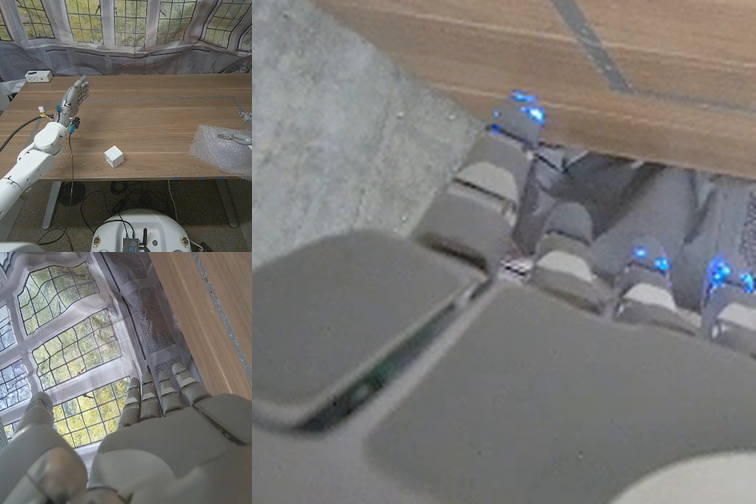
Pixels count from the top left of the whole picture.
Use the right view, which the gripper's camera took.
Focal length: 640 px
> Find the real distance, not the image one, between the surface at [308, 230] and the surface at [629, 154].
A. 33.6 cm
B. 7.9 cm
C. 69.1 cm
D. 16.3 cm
A
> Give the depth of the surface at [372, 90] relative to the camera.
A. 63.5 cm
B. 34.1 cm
A
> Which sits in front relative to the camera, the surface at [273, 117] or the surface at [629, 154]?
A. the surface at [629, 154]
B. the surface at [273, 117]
B
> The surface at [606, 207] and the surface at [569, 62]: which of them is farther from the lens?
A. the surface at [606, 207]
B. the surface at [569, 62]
A
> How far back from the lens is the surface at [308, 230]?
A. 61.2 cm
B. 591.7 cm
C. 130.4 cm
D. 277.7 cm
A
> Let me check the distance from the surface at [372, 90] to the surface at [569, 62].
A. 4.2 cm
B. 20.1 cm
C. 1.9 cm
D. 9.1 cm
B
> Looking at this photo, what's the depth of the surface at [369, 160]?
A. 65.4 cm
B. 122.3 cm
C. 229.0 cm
A
